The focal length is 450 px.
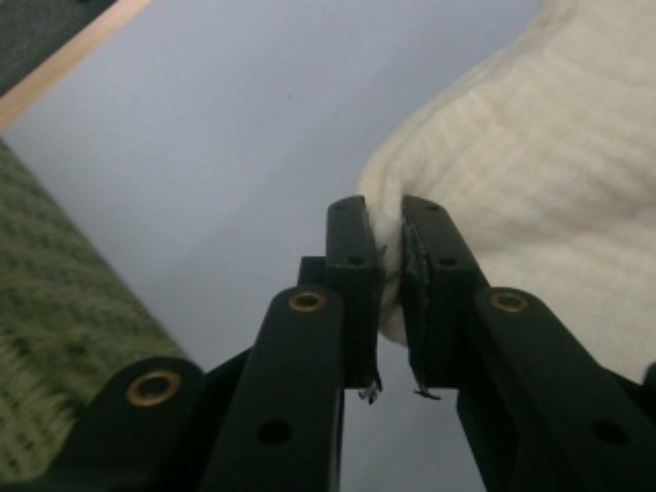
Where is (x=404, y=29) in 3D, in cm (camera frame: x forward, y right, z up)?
(27.7, 4.9, 13.6)

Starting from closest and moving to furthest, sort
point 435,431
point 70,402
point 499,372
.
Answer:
point 499,372 < point 70,402 < point 435,431

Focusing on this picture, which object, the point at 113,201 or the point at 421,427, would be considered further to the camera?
the point at 113,201

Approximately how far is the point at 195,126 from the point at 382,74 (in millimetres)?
119

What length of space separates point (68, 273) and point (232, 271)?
0.078 metres

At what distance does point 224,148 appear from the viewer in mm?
273

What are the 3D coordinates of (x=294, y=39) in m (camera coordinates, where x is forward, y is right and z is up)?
(0.288, -0.021, 0.133)

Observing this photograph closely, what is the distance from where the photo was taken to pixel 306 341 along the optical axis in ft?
0.223

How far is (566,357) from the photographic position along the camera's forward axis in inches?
2.41

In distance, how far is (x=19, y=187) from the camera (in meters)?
0.243

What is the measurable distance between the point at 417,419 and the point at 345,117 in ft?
0.567

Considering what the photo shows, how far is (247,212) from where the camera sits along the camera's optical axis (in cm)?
25.8

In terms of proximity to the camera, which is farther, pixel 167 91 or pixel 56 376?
pixel 167 91

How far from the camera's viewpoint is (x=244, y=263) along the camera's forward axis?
9.84 inches

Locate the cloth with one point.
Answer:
(636, 175)

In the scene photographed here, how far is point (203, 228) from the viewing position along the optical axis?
259 mm

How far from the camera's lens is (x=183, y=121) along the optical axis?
28.2 cm

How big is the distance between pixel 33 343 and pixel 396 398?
6.08 inches
